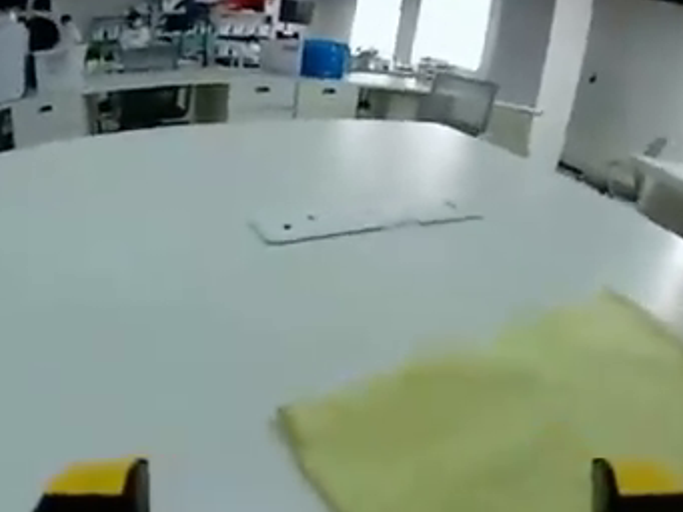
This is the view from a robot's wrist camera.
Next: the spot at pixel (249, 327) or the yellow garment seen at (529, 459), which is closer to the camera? Going with the yellow garment seen at (529, 459).
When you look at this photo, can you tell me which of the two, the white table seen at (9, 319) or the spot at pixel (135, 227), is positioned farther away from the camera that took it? The spot at pixel (135, 227) is further away.
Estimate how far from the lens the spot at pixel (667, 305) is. I'd estimate 38.3 cm.
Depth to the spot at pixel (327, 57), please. Around 256.6 cm.
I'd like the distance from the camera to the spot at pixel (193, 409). 21.7 cm.
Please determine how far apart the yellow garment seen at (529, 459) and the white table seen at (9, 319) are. Estimated: 37.8 cm.
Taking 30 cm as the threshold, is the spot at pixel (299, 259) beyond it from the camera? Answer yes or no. Yes.
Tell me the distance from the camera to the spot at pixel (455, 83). About 270.1 cm.
